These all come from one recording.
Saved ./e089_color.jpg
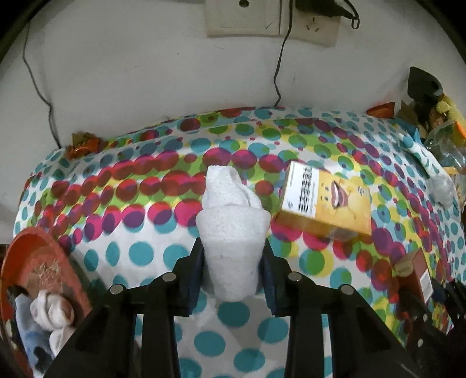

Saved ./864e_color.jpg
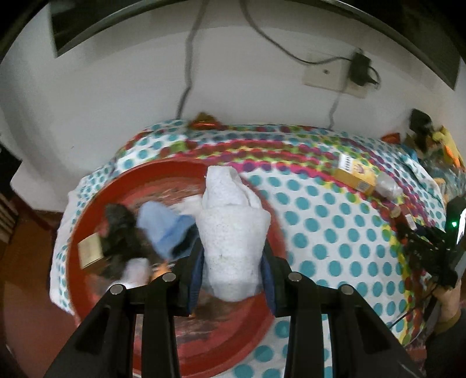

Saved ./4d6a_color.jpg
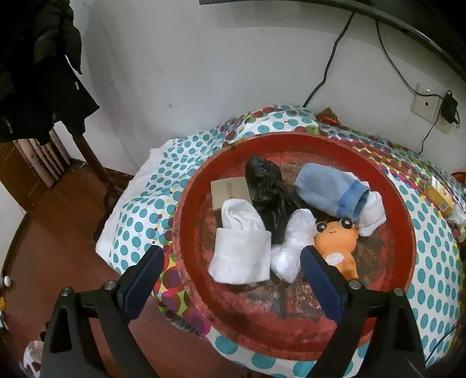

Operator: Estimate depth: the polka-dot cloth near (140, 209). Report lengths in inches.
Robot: About 15.3 inches.
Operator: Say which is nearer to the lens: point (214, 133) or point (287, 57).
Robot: Point (287, 57).
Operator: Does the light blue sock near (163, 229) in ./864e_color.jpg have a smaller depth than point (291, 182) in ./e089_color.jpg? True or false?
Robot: False.
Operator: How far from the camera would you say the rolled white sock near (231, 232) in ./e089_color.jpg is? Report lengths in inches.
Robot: About 3.8 inches.
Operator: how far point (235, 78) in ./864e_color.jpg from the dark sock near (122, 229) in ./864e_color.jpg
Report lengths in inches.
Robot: About 13.9 inches.
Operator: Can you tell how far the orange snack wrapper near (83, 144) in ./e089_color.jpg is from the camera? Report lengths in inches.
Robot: About 8.1 inches.
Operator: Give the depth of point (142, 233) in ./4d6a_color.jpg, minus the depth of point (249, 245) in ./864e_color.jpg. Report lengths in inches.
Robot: 10.4 inches.
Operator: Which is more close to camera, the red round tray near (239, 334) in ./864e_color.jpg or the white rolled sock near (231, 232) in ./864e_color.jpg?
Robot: The white rolled sock.
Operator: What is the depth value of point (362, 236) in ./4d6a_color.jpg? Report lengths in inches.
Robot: About 7.2 inches.
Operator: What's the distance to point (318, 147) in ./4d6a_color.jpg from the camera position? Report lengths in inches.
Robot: About 11.4 inches.
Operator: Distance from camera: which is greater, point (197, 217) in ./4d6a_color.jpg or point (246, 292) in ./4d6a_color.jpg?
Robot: Point (197, 217) in ./4d6a_color.jpg.
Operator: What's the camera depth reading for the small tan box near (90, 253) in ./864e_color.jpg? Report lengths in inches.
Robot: About 7.1 inches.
